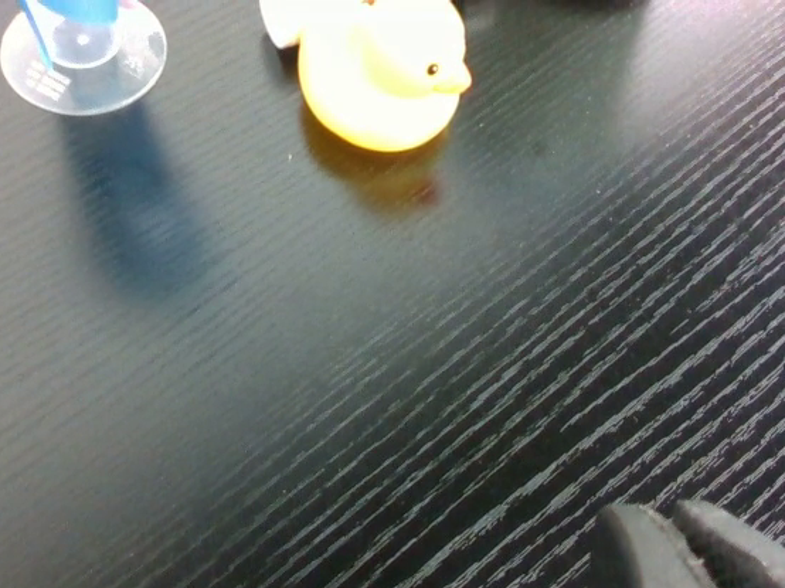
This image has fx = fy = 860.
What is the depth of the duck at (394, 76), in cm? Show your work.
Physical size ≈ 5.2 cm
Opposite edges: (298, 76), (471, 76)
Apparent size = 471 − 298 = 173 px
Depth = focal length × physical size / apparent size = 860 × 5.2 / 173 = 25.8 cm
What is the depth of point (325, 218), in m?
0.247
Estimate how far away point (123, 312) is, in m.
0.229
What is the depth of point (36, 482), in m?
0.206
